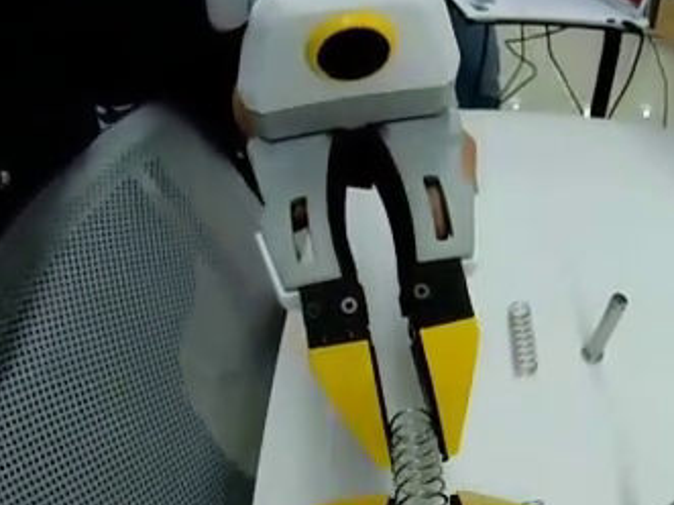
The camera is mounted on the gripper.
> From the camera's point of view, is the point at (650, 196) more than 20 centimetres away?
Yes.
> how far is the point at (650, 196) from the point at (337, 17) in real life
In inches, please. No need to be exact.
It's about 17 inches.
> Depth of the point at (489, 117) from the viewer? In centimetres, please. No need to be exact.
Roughly 52 centimetres from the viewpoint.
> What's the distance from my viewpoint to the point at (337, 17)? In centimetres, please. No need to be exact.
The point at (337, 17) sits about 10 centimetres away.
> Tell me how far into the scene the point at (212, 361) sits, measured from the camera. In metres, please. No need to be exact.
Its depth is about 0.28 metres.
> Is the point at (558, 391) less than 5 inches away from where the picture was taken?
No.
